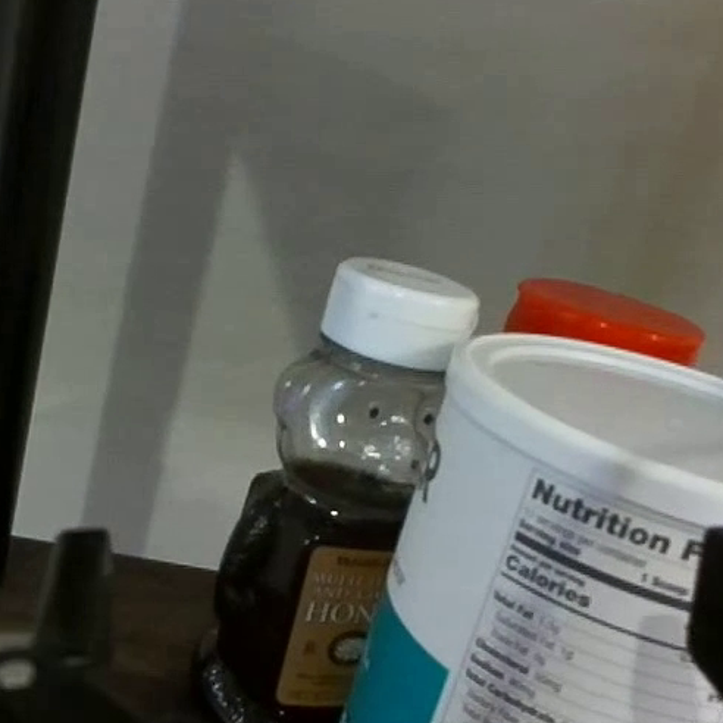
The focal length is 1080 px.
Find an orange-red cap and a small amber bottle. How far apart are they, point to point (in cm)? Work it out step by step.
Orange-red cap: pixel (570, 310), depth ≈ 30.4 cm
Small amber bottle: pixel (360, 391), depth ≈ 28.5 cm
Difference in the image plane ≈ 6.6 cm
Depth difference = 30.4 - 28.5 = 1.9 cm
Straight-line distance = √(difference in the image plane² + depth difference²) = √(6.6² + 1.9²) = 6.9 cm
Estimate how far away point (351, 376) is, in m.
0.287
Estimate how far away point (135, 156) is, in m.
0.475
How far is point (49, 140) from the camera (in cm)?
31.6
